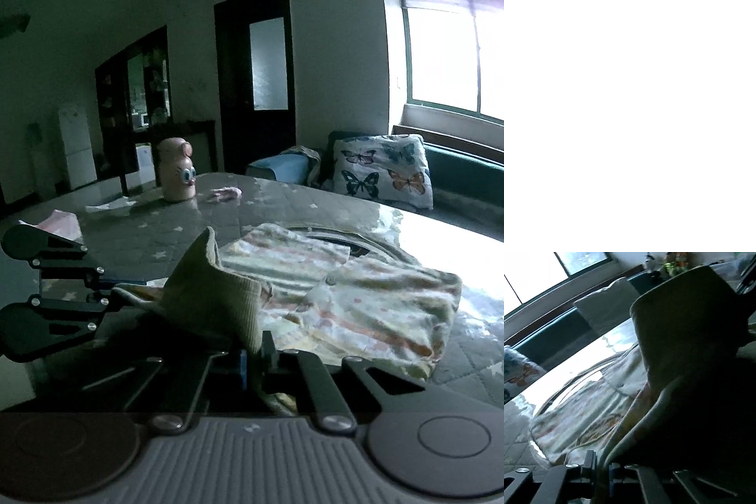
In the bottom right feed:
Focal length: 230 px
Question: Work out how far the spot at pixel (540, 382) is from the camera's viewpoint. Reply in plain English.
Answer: It's roughly 0.63 meters from the lens.

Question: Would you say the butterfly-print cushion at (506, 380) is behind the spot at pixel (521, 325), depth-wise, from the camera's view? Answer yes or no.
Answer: no

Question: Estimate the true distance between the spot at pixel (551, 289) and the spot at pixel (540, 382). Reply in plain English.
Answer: About 2.42 meters apart.

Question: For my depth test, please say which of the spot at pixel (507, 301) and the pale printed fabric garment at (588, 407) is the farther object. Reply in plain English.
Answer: It's the spot at pixel (507, 301).

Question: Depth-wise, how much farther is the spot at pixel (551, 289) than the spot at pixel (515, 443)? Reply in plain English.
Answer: 2.25 meters.

